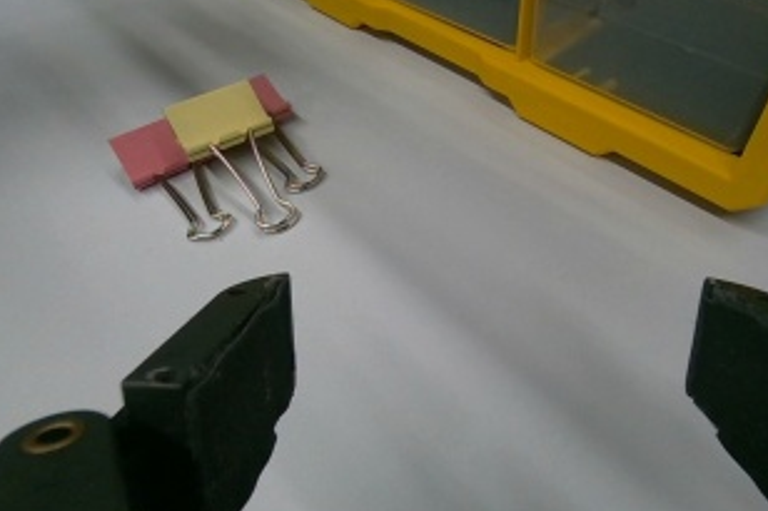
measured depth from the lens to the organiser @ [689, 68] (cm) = 22.0
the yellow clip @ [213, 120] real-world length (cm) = 4.0
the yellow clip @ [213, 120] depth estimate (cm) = 25.1
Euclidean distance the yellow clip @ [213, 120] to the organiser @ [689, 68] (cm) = 21.0
